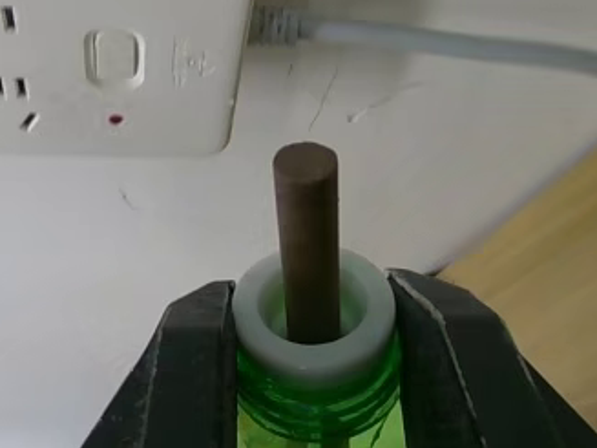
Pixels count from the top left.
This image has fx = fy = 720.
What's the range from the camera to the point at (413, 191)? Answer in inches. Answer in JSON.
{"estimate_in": 13.7}
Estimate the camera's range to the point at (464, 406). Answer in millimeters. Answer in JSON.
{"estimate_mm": 69}
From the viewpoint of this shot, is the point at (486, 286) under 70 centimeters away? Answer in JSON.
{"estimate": true}
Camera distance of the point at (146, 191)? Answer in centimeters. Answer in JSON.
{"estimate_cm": 32.2}
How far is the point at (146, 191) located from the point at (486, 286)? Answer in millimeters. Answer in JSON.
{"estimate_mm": 194}
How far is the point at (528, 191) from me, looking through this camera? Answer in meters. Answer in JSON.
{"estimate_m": 0.357}
